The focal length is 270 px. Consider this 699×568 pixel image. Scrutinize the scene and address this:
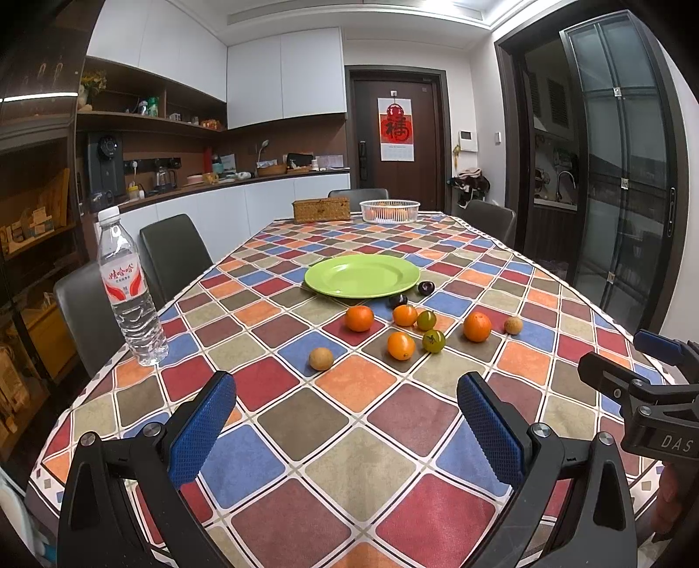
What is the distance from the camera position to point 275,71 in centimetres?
154.4

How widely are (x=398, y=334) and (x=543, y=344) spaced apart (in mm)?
213

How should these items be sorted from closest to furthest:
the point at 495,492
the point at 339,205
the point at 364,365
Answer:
the point at 495,492
the point at 364,365
the point at 339,205

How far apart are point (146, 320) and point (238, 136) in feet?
7.915

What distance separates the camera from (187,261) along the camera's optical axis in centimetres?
105.2

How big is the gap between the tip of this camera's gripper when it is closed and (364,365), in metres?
0.174

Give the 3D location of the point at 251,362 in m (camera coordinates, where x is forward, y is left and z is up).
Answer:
(0.307, 0.116, -0.080)

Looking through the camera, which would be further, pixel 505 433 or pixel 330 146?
pixel 330 146

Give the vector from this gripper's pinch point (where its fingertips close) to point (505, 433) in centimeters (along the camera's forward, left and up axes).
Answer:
(-6.7, -4.9, -0.7)

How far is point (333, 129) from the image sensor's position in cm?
203.9

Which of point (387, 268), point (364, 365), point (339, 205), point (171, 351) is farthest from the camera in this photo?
point (339, 205)

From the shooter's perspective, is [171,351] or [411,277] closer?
[171,351]

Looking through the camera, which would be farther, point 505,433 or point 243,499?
point 243,499

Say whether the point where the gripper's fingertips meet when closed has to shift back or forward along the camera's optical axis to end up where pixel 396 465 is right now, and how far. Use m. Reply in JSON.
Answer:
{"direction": "forward", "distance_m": 0.049}

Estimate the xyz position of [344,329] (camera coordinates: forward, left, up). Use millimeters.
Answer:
(367, 3, -45)

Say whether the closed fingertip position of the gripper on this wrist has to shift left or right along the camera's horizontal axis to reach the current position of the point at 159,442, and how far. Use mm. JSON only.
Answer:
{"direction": "left", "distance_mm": 55}

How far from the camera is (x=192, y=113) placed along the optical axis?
5.026ft

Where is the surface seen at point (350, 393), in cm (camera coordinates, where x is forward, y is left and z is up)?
(26.0, -0.4, -9.7)

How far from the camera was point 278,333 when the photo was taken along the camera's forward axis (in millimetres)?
366

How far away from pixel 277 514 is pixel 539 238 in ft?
8.153

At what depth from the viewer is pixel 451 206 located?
7.618ft

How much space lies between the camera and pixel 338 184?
2.025m

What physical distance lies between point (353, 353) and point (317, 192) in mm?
1964

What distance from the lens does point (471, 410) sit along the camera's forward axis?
3.55 inches

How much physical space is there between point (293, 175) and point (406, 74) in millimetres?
1501

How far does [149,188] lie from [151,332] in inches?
62.37

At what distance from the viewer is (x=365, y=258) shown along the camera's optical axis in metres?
0.588
